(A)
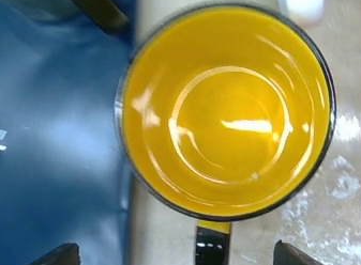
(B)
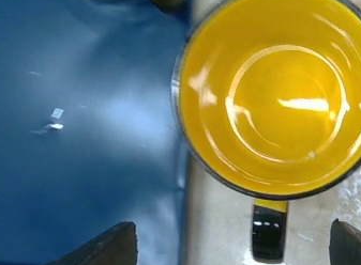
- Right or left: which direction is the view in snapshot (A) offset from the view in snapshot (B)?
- right
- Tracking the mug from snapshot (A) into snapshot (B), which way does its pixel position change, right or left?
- right
